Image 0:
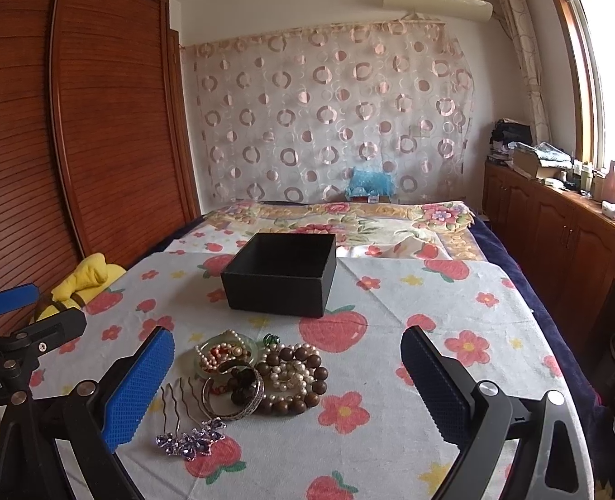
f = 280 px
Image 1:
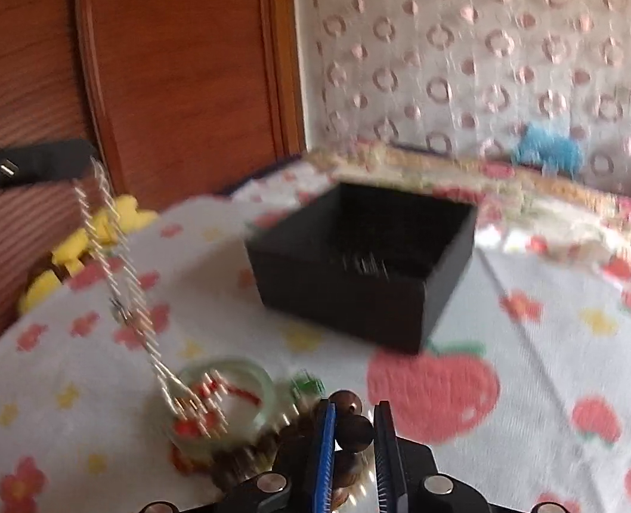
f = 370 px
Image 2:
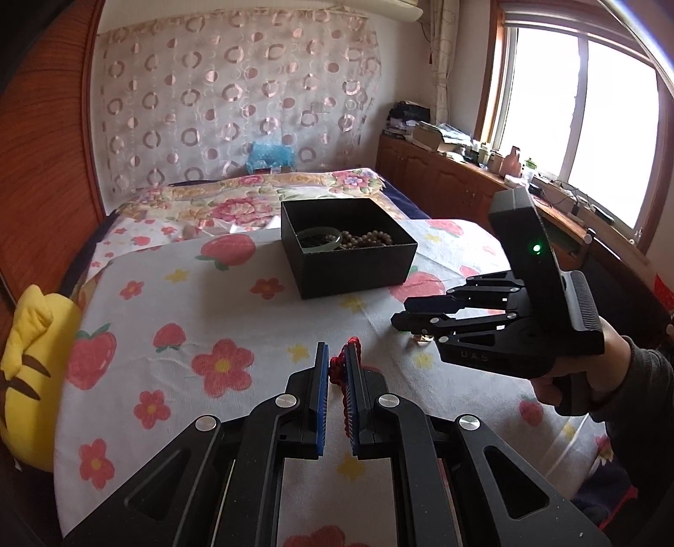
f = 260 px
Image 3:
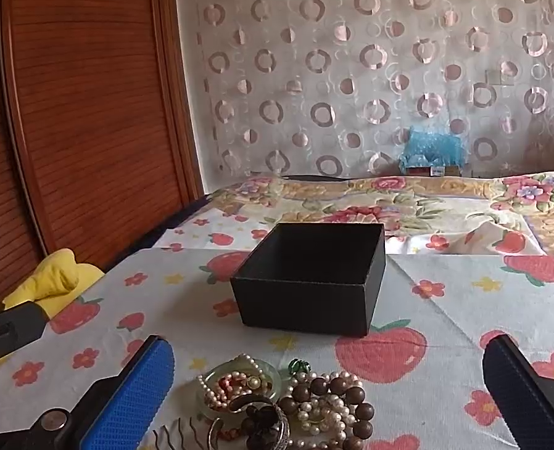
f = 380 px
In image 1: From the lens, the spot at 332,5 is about 1862 mm away.
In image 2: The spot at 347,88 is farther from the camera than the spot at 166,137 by 244 mm.
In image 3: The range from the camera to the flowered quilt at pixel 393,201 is 1333 mm.
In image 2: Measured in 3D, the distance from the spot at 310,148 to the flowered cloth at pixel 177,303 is 2034 mm.
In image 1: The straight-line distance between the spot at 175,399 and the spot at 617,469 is 260 mm.
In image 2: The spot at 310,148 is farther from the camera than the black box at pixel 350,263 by 1660 mm.
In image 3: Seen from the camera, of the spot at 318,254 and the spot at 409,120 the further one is the spot at 409,120.
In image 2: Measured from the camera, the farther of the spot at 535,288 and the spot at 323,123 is the spot at 323,123.
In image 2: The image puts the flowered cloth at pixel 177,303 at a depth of 238 mm.
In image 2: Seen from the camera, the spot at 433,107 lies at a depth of 1690 mm.
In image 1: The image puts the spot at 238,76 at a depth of 1145 mm.
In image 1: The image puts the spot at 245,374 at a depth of 212 mm.
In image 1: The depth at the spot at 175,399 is 200 mm.
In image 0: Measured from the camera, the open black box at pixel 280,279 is 314 mm away.
